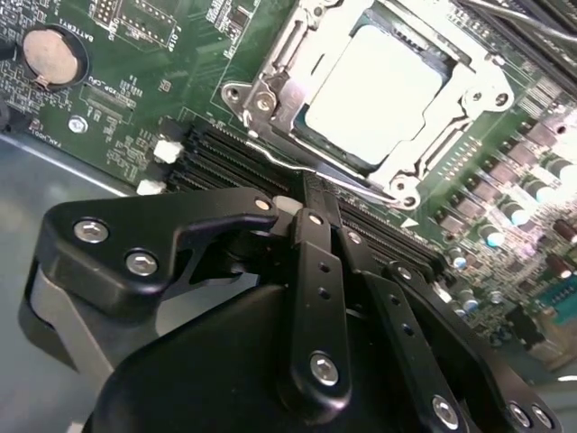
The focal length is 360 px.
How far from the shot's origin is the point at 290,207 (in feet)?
0.418

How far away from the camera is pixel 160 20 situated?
13.3 cm

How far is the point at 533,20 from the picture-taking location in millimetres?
128

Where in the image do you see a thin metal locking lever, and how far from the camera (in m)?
[271,157], 0.159 m

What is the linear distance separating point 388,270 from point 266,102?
7.9cm

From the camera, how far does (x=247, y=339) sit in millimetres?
70

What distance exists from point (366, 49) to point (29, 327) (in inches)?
5.14

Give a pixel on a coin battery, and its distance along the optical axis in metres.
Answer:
(53, 54), 0.134 metres

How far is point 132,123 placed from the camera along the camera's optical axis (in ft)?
0.502

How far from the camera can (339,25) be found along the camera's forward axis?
0.126 m

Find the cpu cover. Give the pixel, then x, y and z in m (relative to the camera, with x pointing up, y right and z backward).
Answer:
(451,135), at (0.033, 0.068, -0.148)

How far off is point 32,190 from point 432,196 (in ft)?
0.576

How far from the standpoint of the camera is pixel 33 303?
7.3cm

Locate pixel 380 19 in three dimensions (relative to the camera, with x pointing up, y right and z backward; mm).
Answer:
(70, 34, -127)

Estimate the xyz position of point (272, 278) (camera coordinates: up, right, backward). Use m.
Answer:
(-0.019, -0.004, -0.105)

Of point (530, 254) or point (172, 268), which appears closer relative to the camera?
point (172, 268)

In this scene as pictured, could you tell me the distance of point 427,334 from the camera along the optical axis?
0.101 m

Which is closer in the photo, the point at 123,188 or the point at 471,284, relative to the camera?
the point at 123,188

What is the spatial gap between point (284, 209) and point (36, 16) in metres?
0.119

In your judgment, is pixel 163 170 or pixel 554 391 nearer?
pixel 163 170
